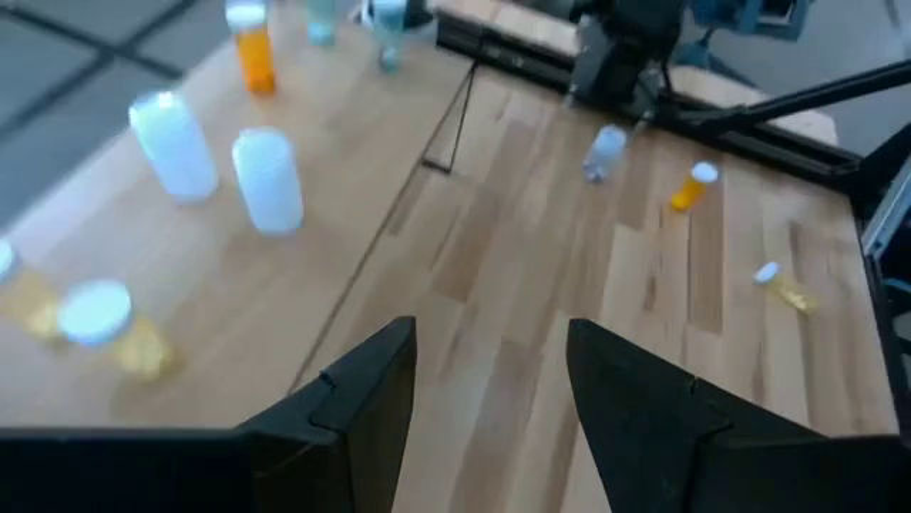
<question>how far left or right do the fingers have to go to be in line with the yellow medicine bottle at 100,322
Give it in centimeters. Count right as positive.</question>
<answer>-16</answer>
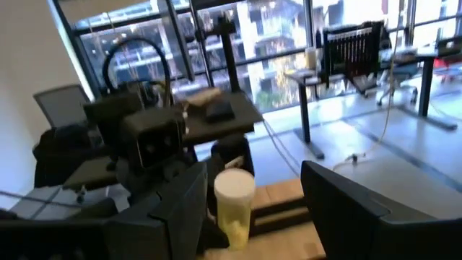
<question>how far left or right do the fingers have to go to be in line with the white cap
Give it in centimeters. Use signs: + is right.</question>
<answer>-1</answer>
